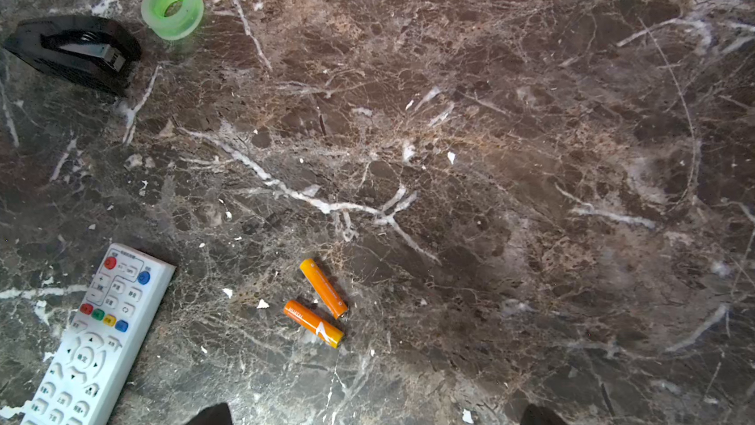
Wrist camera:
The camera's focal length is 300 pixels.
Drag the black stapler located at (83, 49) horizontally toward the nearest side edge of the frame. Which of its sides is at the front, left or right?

left

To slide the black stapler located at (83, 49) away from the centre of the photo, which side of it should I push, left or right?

right

